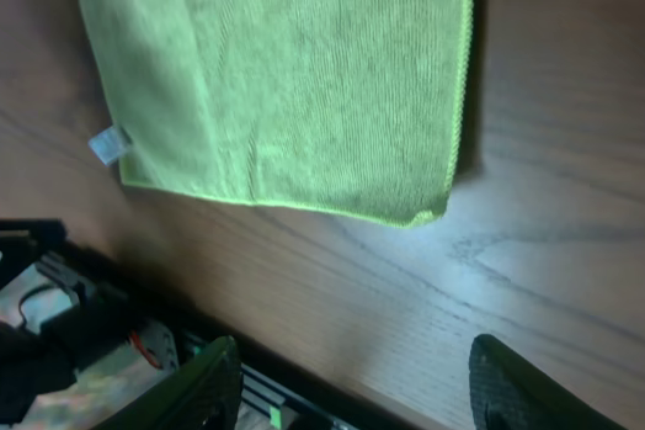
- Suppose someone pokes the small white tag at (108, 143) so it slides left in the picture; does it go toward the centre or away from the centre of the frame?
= away from the centre
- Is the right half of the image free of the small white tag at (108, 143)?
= yes
